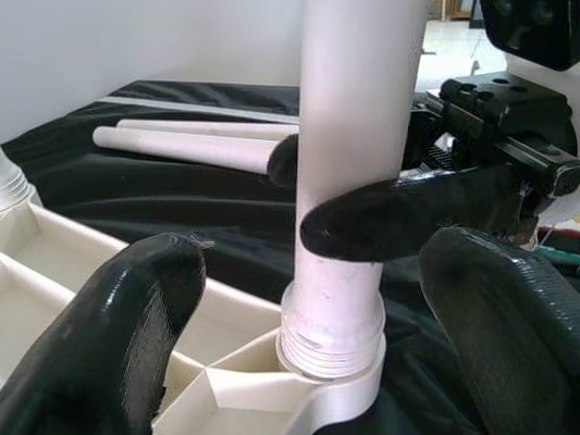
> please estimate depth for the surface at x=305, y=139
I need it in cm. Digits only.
16.1
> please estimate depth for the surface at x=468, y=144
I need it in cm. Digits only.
17.7
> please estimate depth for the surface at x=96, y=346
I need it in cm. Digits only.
5.9
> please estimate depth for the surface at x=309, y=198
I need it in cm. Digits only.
16.9
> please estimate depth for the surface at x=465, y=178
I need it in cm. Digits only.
15.6
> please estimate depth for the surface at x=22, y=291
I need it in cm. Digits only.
27.8
